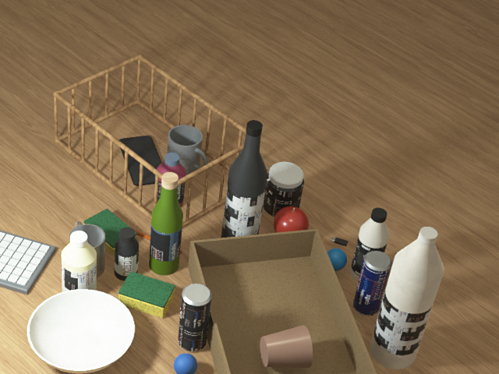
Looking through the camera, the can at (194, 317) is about 5.9 ft away.
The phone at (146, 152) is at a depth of 7.5 ft.
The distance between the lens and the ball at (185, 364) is 5.9 ft.
